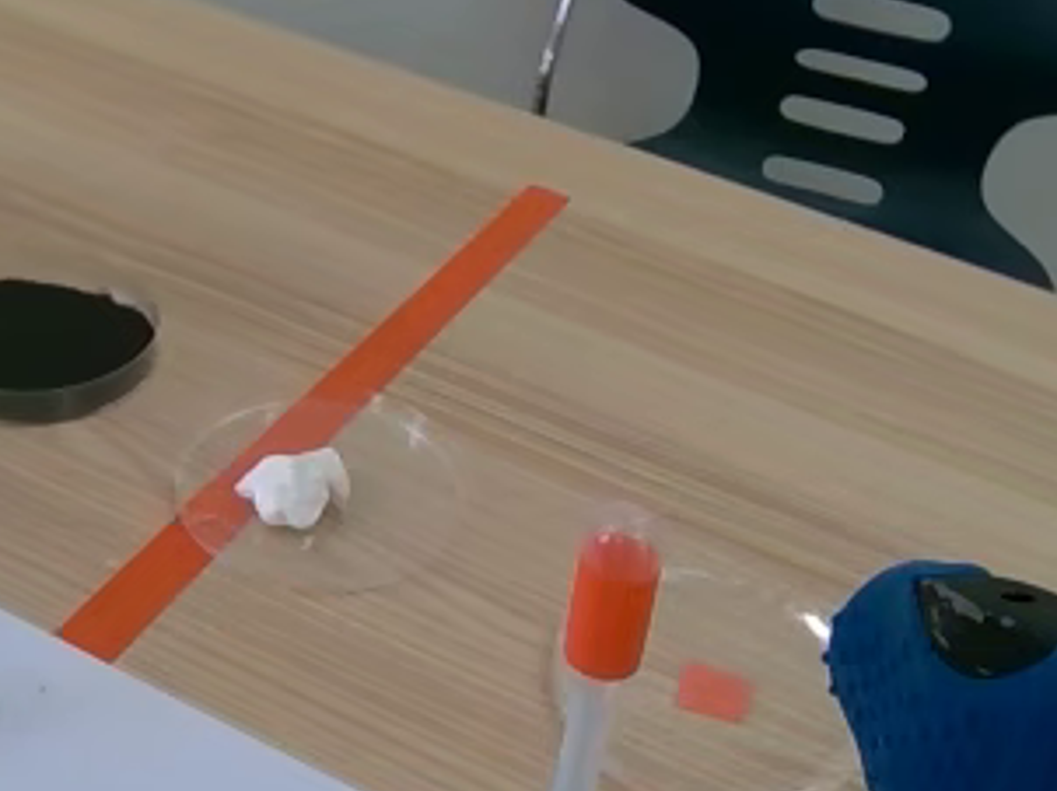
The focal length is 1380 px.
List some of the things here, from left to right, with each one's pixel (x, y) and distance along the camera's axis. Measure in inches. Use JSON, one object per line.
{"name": "white crumpled material", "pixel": [285, 491], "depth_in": 16.5}
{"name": "clear petri dish", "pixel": [404, 509], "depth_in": 17.2}

